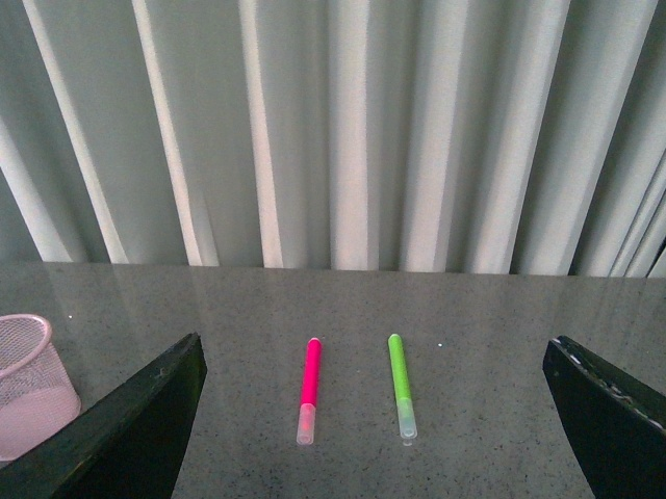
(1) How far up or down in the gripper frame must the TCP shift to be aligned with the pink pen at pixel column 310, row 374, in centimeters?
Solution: 26.3 centimeters down
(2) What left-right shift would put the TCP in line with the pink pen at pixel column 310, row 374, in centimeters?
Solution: 3.3 centimeters left
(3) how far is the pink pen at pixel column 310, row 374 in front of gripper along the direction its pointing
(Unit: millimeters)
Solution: 243 millimeters
